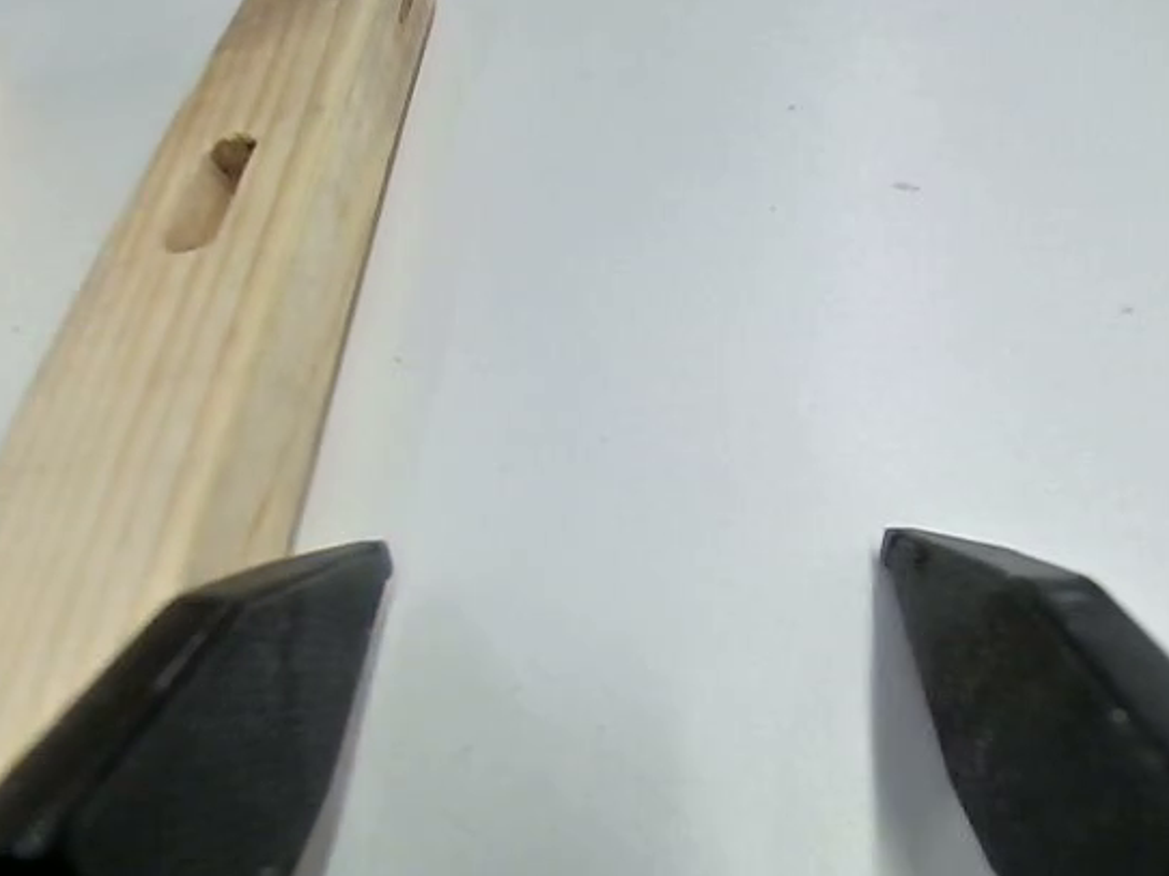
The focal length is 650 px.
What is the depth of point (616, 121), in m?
0.15
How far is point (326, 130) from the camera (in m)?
0.14
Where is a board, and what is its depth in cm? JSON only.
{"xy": [151, 470], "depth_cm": 10.0}
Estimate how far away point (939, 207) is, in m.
0.13
